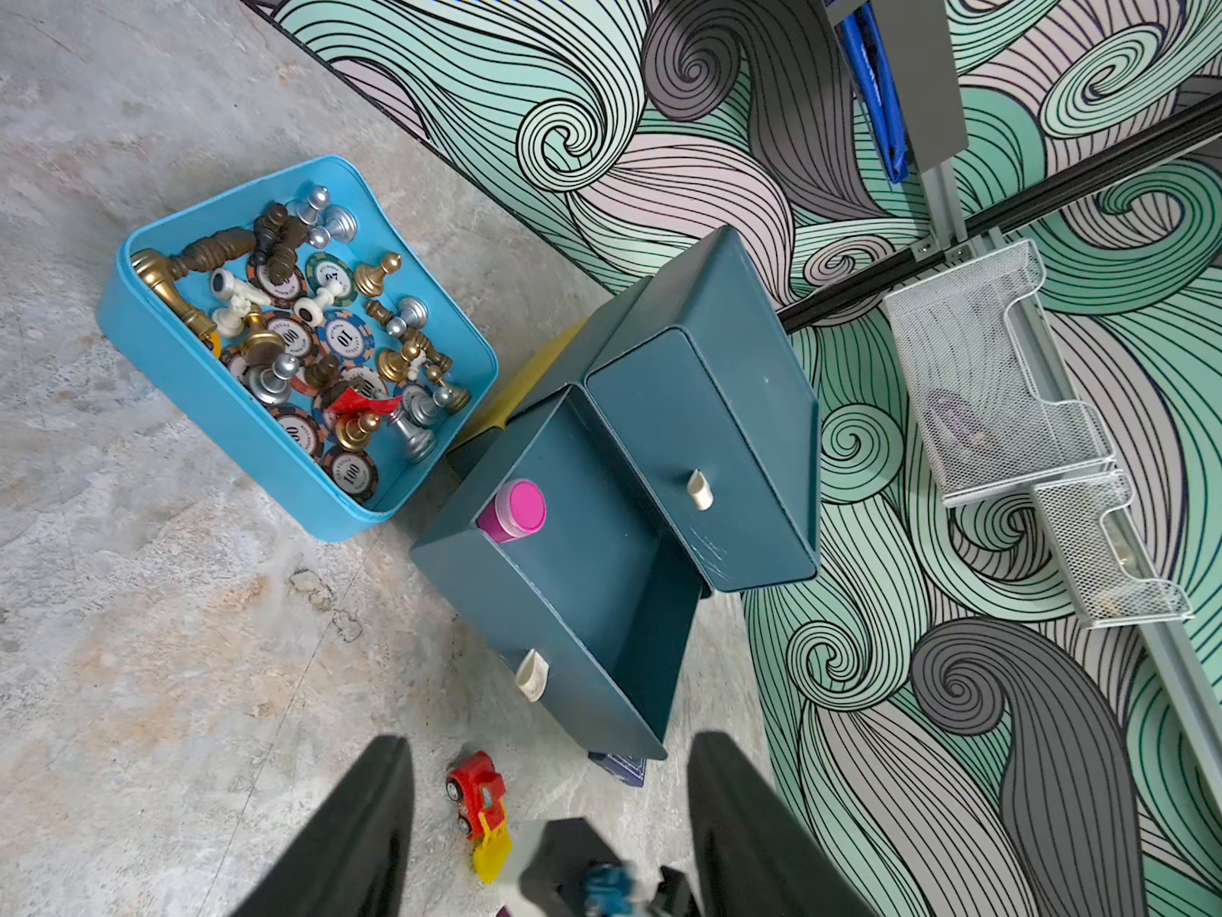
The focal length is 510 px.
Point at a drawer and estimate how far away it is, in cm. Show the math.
Location: (659, 399)
Endpoints: (630, 351), (770, 583)
Apparent size = sqrt((770 - 630)^2 + (583 - 351)^2) = 271 px
Real size: about 18.2 cm
Distance = focal length * real size / apparent size = 510 * 18.2 / 271 = 34.3 cm
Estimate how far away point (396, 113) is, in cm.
52.8
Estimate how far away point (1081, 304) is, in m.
0.64
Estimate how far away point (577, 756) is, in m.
0.44
